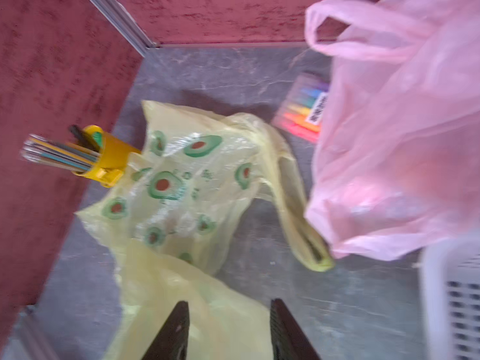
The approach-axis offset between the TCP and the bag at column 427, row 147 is four inches.
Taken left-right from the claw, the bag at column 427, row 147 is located six inches right.
